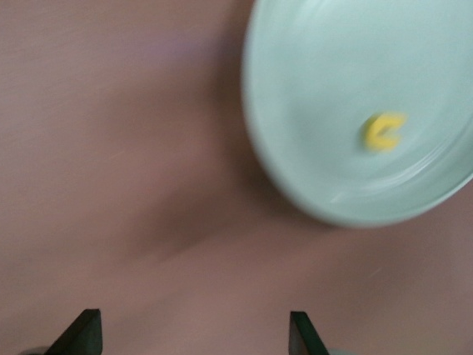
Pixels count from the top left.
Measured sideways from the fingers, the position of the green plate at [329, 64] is 8 cm right.
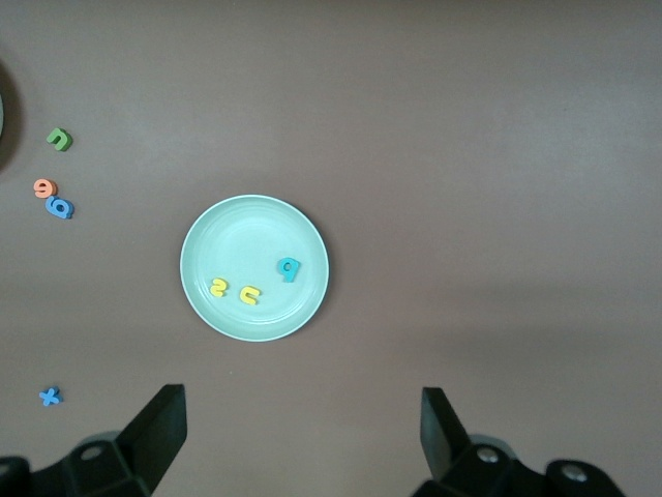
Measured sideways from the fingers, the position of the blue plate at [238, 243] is 12 cm left.
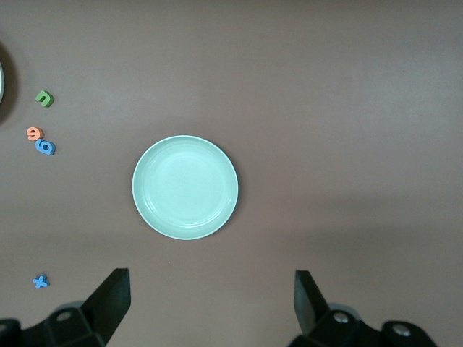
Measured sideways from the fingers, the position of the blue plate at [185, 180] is 8 cm left.
